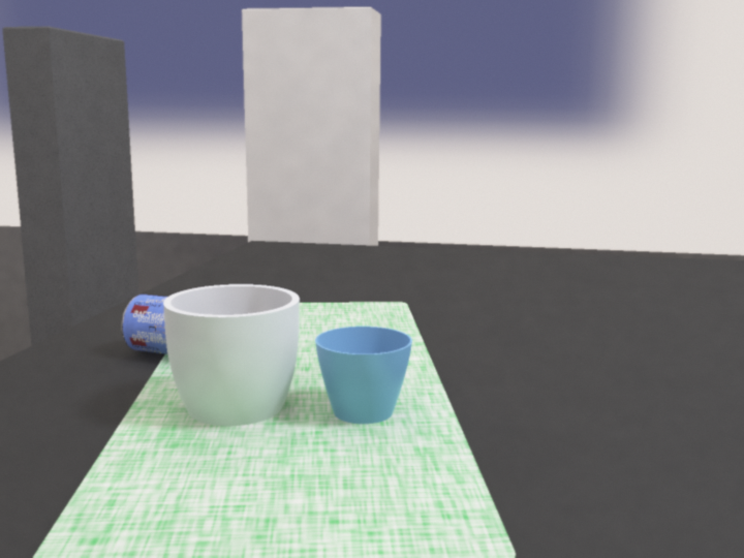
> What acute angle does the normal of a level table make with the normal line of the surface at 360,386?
76 degrees
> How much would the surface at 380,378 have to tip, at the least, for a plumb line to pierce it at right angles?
78 degrees
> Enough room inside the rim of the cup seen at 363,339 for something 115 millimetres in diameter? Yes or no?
no
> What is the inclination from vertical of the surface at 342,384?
14 degrees
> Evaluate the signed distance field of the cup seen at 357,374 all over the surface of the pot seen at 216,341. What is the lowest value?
14 millimetres
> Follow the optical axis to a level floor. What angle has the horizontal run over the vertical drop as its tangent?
78 degrees
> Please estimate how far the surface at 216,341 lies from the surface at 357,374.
101 millimetres
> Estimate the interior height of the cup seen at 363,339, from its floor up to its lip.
50 millimetres
